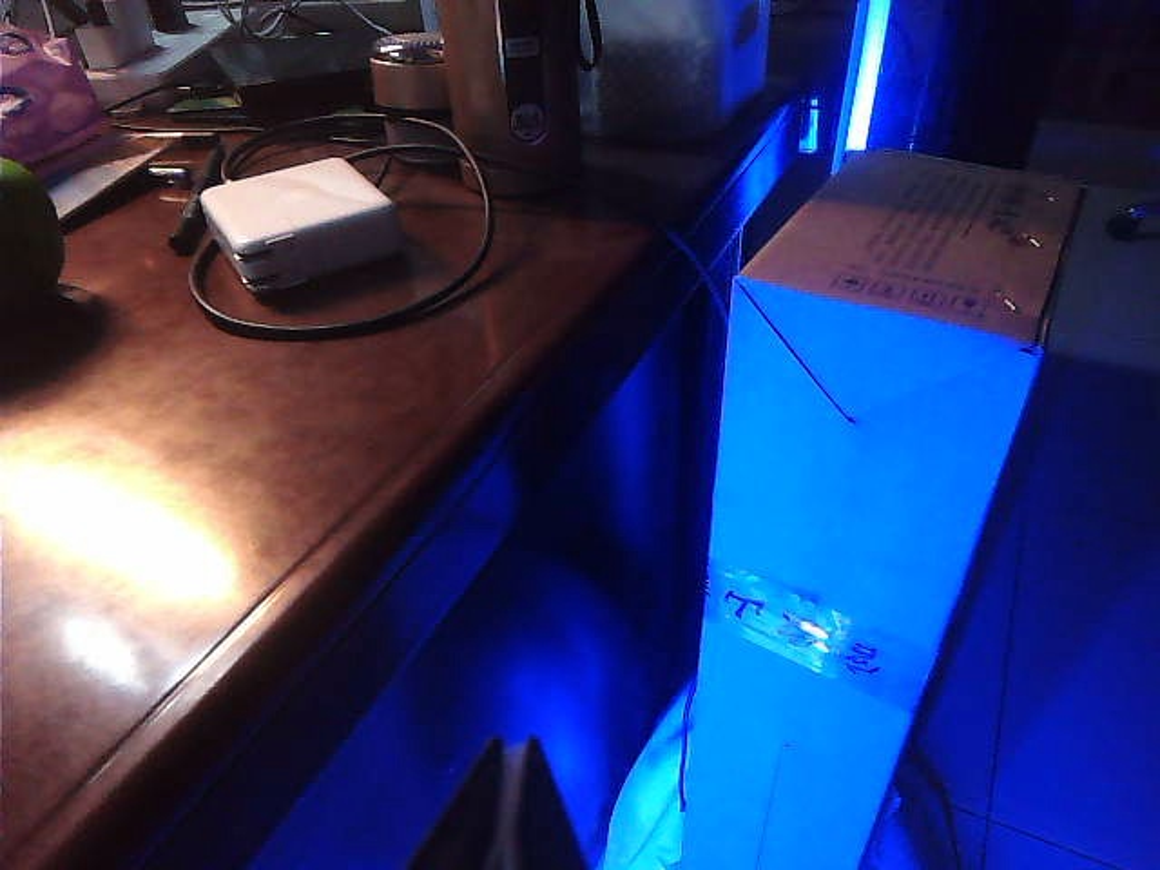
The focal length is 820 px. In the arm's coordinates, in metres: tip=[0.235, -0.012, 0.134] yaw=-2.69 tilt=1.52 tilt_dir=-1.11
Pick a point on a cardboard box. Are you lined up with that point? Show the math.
Cardboard box: at (870, 510)
Spot straight below the gripper: below the picture
Error right in the picture ≈ 0.115 m
Error up in the picture ≈ 0.220 m
Picture right, in the arm's axes = (cos(yaw), sin(yaw)) = (cos(-2.69), sin(-2.69)) = (-0.900, -0.436)
Picture up, in the arm's axes = (-sin(yaw), cos(yaw)) = (0.436, -0.900)
Move = error right × picture right + error up × picture up = 0.115 × (-0.900, -0.436) + 0.220 × (0.436, -0.900) = (-0.008, -0.248) m
New position = tip + move = (0.235, -0.012) + (-0.008, -0.248) = (0.227, -0.260) m
Distance to move = √((-0.008)² + (-0.248)²) = 0.248 m
Lined up (within 0.02 m)? 0.248 ≥ 0.02, so no
